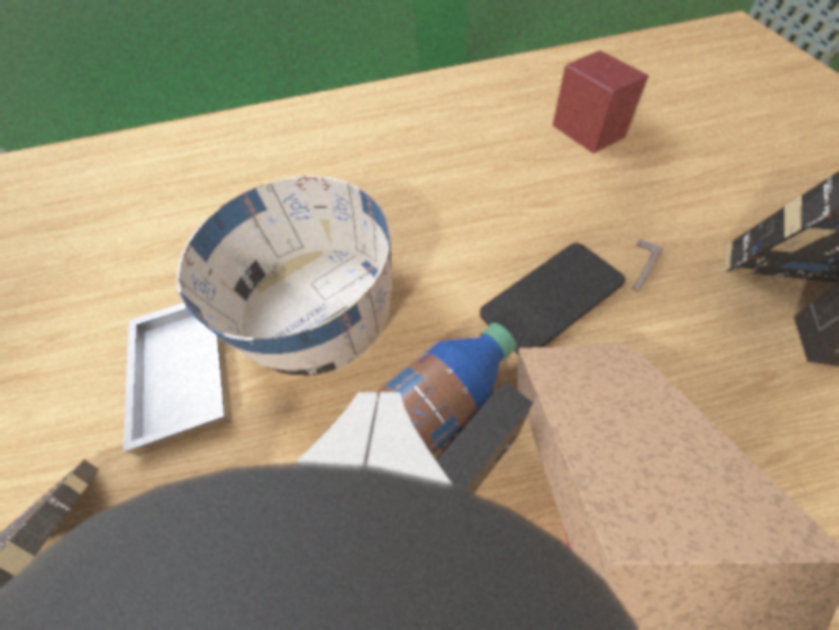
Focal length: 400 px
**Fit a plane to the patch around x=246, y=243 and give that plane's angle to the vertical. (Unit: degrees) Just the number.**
8

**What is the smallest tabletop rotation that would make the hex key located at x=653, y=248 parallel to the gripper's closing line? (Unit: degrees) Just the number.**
52

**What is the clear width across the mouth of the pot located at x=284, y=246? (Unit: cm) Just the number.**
17.6

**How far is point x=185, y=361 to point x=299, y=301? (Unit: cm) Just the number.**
12.1

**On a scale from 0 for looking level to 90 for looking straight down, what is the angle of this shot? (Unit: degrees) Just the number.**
57

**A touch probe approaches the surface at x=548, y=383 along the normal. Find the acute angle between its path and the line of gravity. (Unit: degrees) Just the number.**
37

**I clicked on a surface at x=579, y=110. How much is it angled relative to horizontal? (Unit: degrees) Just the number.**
90

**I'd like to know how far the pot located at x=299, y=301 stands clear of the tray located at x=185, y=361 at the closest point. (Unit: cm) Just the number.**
1.6

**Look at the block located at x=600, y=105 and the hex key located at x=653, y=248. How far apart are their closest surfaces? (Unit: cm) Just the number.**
14.8

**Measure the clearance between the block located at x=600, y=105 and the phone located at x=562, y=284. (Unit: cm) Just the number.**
15.8

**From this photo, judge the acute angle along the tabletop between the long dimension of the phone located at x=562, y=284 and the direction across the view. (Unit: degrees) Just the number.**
37

